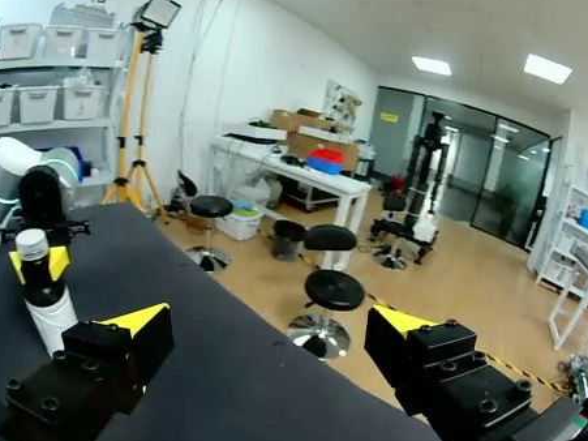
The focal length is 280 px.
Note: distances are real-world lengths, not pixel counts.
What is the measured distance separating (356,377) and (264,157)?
5.995 feet

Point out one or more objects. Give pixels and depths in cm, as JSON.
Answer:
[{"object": "bottle", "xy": [47, 299], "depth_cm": 20.9}]

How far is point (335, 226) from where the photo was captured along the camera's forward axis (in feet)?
5.098

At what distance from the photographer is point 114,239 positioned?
60.2 centimetres

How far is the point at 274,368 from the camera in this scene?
1.210 feet

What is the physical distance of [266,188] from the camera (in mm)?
3319

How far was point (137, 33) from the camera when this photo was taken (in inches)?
48.17

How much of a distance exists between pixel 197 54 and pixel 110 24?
99.3 cm

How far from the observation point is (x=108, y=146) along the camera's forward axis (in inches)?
73.68

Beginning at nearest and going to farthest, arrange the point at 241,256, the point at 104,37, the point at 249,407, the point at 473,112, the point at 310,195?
the point at 249,407
the point at 104,37
the point at 241,256
the point at 310,195
the point at 473,112

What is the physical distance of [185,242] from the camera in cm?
232.3

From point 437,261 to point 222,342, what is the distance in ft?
10.684

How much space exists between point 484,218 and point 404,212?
2962mm

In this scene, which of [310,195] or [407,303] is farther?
[310,195]

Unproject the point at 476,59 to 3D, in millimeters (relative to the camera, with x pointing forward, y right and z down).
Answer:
(2828, 2722, -2296)

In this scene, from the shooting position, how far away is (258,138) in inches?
96.45

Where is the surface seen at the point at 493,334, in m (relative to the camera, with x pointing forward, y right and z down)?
(1.722, 1.709, 0.960)

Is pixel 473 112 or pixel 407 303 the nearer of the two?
pixel 407 303
